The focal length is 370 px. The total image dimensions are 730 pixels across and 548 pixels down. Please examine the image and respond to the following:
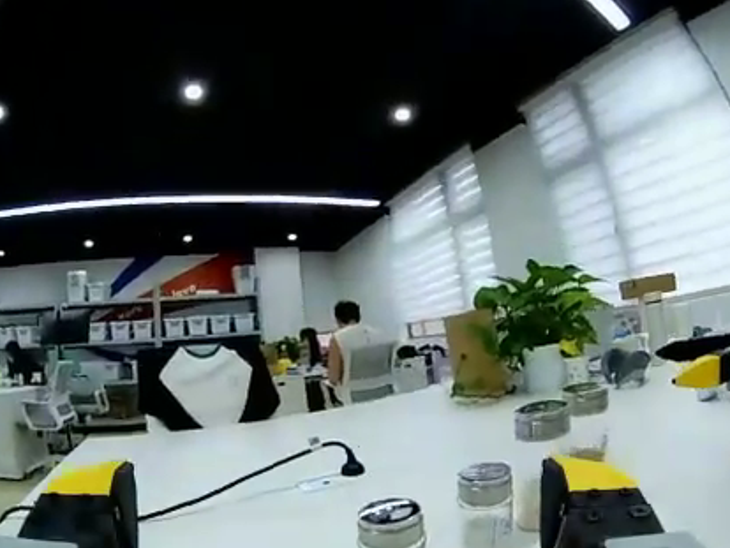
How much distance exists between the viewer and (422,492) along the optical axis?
1.338ft

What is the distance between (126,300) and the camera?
426.5cm

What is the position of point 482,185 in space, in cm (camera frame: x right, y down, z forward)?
(109.2, -82.7, 327.0)

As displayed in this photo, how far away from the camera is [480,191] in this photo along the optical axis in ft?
10.780

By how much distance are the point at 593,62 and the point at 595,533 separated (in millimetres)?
3111

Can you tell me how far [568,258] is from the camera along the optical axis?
247.3 centimetres

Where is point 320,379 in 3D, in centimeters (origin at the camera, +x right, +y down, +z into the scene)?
(-36.3, 86.0, 292.1)

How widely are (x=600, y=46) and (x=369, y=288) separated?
4145mm

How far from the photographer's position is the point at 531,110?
105.33 inches

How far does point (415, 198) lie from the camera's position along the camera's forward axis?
4262 mm

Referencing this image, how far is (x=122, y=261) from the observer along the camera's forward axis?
4546 millimetres

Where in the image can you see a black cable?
[242, 478]

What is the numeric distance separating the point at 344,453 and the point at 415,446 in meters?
0.129

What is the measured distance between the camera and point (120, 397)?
3666 mm

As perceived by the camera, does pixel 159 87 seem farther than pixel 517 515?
Yes

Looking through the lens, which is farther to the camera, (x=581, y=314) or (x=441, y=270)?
(x=441, y=270)

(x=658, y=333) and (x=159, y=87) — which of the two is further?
(x=159, y=87)

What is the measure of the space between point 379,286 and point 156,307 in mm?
3052
